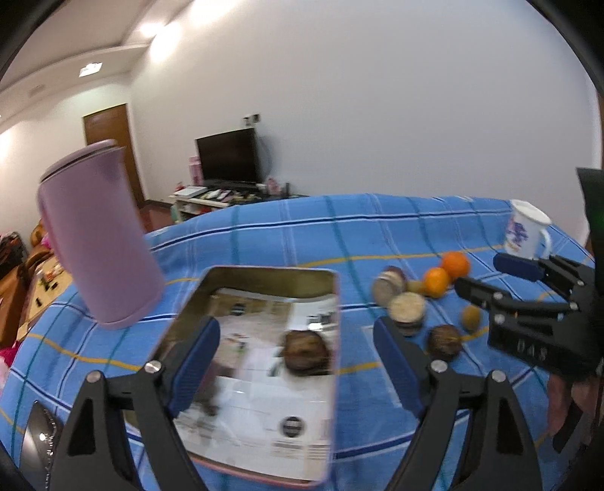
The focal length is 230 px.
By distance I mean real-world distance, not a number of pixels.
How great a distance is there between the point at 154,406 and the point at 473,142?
55.98 inches

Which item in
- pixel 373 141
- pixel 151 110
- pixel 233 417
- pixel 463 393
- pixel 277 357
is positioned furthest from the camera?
pixel 151 110

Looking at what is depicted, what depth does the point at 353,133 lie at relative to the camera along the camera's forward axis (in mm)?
1228

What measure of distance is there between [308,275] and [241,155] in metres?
1.67

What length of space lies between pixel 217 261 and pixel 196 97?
2.34 metres

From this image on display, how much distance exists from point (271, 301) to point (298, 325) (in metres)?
0.05

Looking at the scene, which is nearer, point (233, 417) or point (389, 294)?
point (233, 417)

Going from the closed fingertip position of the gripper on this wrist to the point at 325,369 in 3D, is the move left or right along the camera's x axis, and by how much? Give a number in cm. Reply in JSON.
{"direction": "right", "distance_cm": 2.6}

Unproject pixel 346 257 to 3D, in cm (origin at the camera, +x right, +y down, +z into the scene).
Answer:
(7.0, -0.1, 31.1)

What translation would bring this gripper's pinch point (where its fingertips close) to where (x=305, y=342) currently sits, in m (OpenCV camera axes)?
(0.008, 0.034, 0.049)

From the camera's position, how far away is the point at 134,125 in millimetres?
2740

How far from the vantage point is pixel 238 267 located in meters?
0.25

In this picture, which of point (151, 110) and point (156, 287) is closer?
point (156, 287)

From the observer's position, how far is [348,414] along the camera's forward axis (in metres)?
0.15

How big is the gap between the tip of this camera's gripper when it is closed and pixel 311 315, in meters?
0.12

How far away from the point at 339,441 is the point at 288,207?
1.077ft

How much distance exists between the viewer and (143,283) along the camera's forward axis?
25.5 centimetres

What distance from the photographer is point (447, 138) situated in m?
0.92

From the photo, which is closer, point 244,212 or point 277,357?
point 277,357

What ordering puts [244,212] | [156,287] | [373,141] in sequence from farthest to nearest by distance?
[373,141] > [244,212] > [156,287]

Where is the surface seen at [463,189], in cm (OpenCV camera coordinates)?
(93.5, -38.3, 100.0)

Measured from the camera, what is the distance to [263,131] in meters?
1.57

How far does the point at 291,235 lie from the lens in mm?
336

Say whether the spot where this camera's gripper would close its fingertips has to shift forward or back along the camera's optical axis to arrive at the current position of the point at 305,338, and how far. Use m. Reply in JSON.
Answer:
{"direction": "forward", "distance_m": 0.053}

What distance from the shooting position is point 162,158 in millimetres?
2601

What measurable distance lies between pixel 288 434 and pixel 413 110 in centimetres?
140.4

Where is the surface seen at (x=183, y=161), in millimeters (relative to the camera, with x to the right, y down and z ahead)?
(-1333, -1152, 2345)
